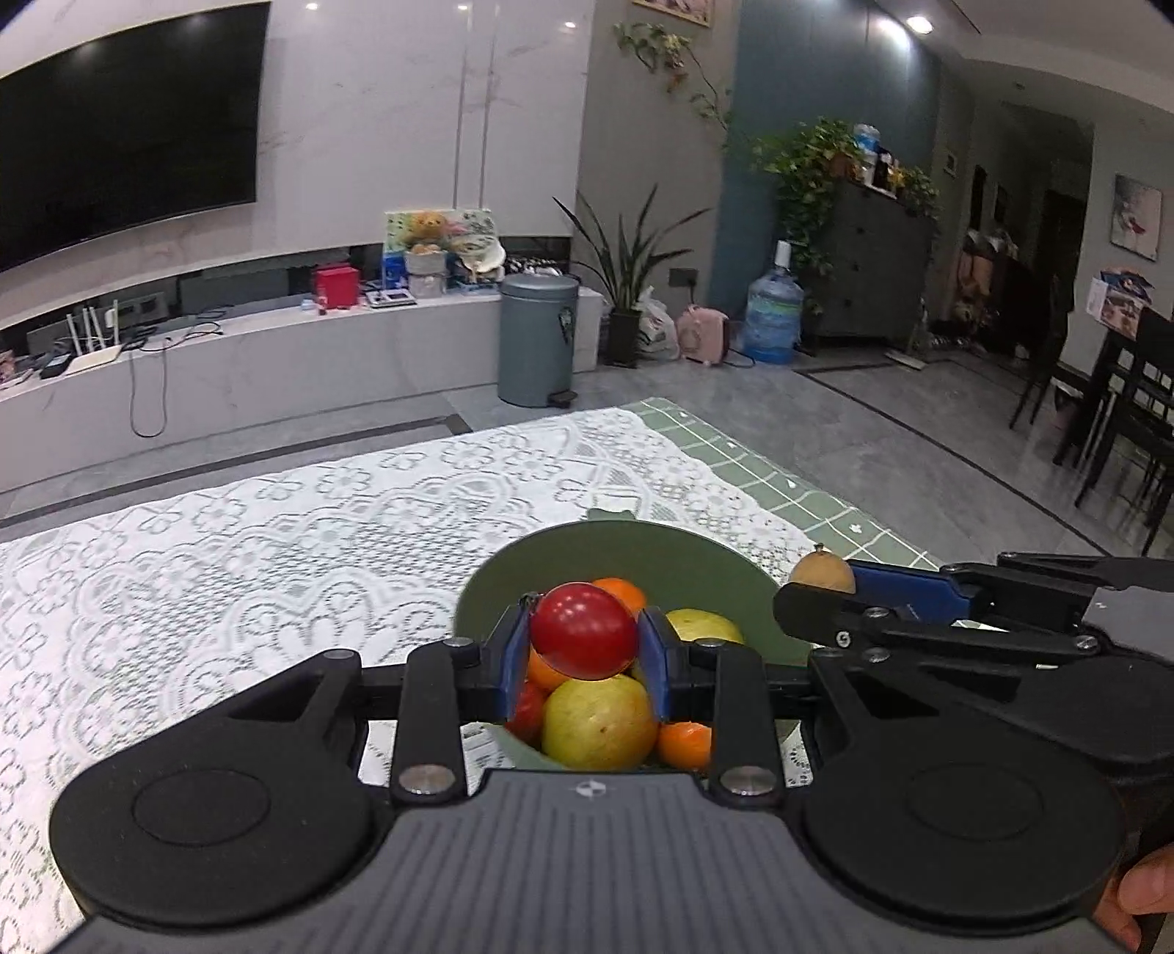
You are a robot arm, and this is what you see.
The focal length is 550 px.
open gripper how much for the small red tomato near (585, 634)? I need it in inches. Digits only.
1.2
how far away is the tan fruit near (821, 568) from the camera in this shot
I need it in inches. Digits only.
7.0
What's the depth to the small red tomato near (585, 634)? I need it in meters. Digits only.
0.141
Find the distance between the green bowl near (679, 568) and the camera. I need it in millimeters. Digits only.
366
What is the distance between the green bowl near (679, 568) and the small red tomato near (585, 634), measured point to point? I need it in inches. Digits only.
9.2
